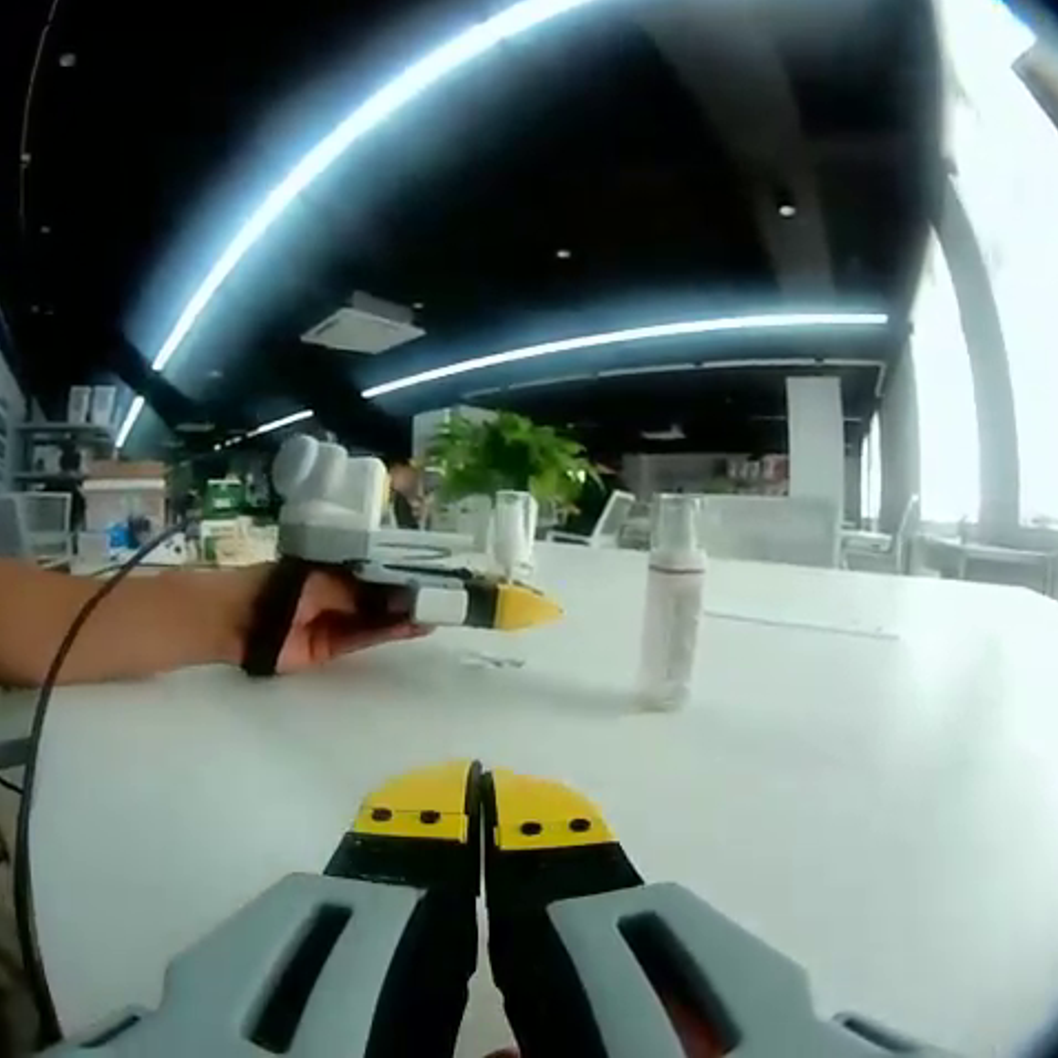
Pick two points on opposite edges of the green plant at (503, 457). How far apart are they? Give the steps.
Real size: about 35.6 cm
Opposite edges: (428, 452), (591, 464)
Size in the image = sqrt((591 - 428)^2 + (464 - 452)^2) = 163 px
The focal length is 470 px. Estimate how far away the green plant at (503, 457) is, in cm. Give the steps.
Depth = focal length * real size / size in the image = 470 * 35.6 / 163 = 102.7 cm
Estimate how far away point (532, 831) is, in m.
0.080
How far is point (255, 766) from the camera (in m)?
0.171
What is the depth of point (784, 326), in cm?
343.9
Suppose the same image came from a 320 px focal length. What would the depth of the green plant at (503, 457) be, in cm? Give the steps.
Depth = focal length * real size / size in the image = 320 * 35.6 / 163 = 69.9 cm
